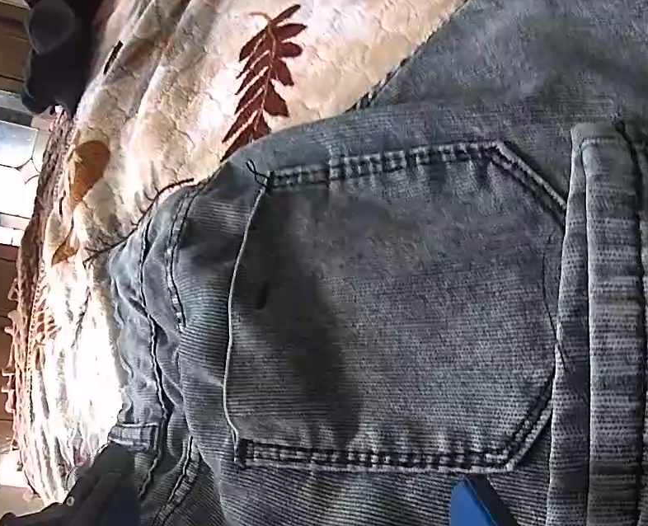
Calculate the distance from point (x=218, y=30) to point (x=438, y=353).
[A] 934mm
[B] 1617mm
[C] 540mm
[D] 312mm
[D]

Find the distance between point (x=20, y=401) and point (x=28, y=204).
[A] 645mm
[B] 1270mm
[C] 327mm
[A]

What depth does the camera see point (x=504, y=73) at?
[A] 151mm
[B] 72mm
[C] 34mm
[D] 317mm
[A]

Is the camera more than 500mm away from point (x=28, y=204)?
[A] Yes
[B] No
[A]

